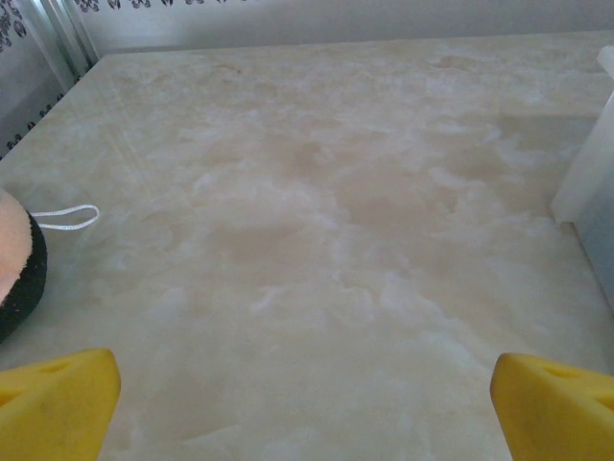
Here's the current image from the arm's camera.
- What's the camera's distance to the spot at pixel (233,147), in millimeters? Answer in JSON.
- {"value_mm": 276}
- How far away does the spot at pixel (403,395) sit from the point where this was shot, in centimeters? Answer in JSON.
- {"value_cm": 15.1}
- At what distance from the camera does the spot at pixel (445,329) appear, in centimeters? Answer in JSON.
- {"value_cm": 16.8}
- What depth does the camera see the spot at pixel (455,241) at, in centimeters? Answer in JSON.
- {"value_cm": 20.1}
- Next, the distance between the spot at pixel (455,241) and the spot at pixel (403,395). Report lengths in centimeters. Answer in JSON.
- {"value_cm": 8.9}
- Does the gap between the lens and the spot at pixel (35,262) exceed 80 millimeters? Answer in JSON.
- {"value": true}
